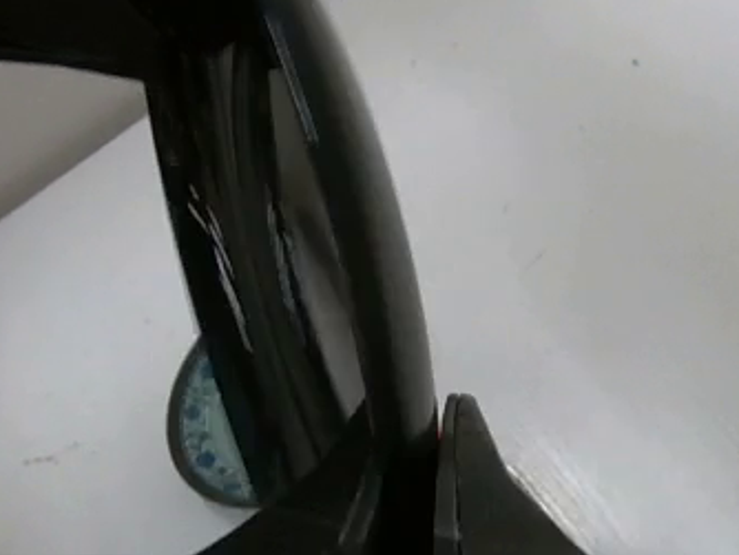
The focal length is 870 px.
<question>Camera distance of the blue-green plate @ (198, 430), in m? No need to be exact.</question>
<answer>I'd estimate 0.50 meters.</answer>
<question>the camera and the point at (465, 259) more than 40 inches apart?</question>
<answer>no</answer>
